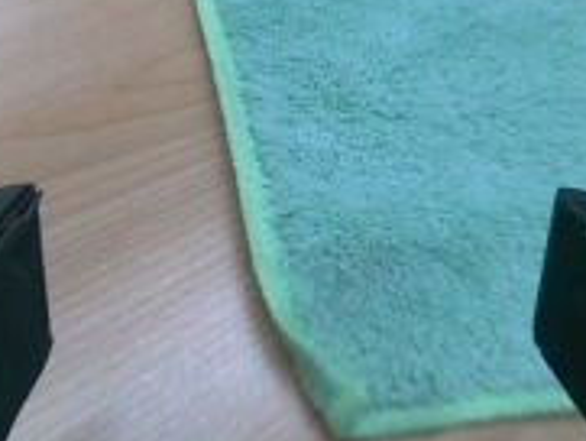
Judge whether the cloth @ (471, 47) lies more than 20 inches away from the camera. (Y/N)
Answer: N.
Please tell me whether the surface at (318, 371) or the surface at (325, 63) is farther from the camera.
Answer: I'd go with the surface at (325, 63).
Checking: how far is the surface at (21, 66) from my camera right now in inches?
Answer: The surface at (21, 66) sits about 7.1 inches away.
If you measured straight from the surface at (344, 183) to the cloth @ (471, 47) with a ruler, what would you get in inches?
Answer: Looks like 2.7 inches.
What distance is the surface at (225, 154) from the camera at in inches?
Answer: 7.0 inches or so.
